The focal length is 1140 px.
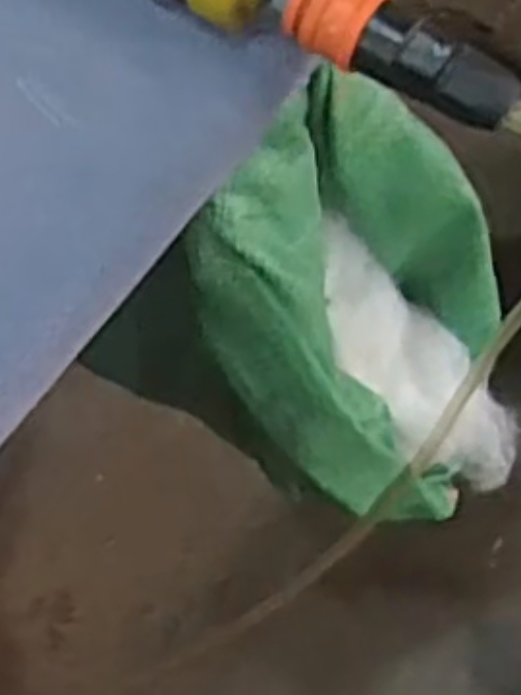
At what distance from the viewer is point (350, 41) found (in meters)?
0.353

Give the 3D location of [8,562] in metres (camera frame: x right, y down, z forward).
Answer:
(-0.238, 0.203, 1.074)

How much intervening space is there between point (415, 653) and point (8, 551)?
397mm

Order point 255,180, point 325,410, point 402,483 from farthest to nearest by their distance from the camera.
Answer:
point 402,483 > point 325,410 > point 255,180

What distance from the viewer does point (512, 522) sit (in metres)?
1.137

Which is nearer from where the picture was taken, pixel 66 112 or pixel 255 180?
pixel 66 112

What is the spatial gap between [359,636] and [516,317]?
0.549 metres

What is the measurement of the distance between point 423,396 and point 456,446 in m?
0.039

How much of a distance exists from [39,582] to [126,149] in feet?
2.579

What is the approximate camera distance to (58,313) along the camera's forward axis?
0.351 m

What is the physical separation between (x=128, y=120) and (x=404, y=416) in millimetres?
353

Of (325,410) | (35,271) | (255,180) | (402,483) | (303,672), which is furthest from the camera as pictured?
(303,672)

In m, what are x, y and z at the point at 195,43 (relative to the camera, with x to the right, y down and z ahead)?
(-0.022, -0.101, 0.378)

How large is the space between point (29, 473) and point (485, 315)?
581 mm

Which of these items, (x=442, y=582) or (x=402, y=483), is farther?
(x=442, y=582)

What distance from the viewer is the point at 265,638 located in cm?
106.9

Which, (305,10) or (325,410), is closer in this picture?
(305,10)

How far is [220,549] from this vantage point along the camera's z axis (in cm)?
112.4

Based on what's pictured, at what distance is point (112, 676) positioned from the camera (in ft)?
3.460

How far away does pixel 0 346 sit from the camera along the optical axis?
0.340 m

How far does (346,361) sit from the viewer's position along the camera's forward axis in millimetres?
636

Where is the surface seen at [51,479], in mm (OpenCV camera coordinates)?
(-205, 129, 1115)

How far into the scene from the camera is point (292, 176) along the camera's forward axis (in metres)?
0.510
